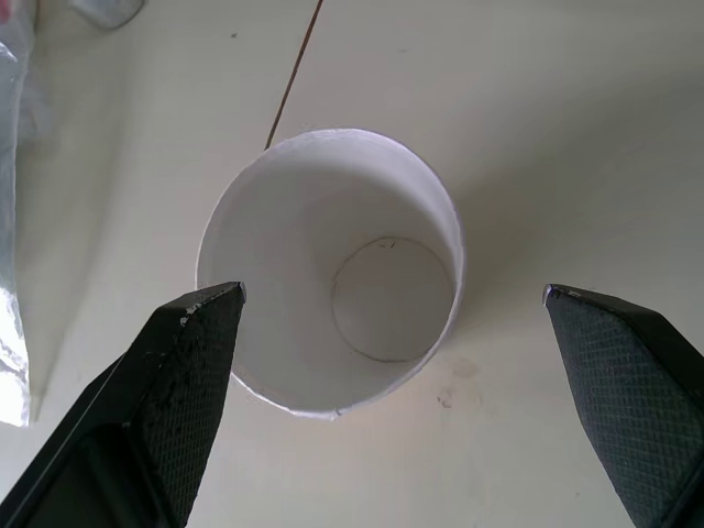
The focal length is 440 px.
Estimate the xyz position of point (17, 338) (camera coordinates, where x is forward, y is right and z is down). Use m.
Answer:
(0.249, -0.195, 0.042)

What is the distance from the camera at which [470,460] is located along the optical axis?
161 millimetres

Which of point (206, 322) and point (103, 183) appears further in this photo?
point (103, 183)

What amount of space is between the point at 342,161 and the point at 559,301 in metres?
0.070

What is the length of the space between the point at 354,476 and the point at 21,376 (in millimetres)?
202

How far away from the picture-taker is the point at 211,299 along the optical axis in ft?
0.263

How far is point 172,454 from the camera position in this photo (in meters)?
0.063

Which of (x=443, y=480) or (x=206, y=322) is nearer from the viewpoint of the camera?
(x=206, y=322)

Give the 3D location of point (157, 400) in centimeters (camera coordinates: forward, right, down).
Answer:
(6.0, -2.7, 1.9)

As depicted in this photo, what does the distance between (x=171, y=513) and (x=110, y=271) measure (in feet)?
0.666

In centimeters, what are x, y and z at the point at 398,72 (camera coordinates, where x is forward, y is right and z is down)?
(19.8, 2.2, -8.9)

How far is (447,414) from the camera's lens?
0.545 feet

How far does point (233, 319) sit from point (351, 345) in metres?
0.103

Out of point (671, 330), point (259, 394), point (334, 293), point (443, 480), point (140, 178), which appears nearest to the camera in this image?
point (671, 330)

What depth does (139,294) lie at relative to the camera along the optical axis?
0.228 metres

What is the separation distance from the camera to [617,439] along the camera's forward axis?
0.242 feet

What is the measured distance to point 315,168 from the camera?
0.131 m

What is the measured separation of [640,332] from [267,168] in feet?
0.331

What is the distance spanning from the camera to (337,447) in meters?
0.178

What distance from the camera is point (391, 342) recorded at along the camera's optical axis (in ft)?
0.606

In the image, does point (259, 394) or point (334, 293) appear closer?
point (259, 394)

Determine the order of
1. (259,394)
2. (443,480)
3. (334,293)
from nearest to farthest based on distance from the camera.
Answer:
1. (259,394)
2. (443,480)
3. (334,293)
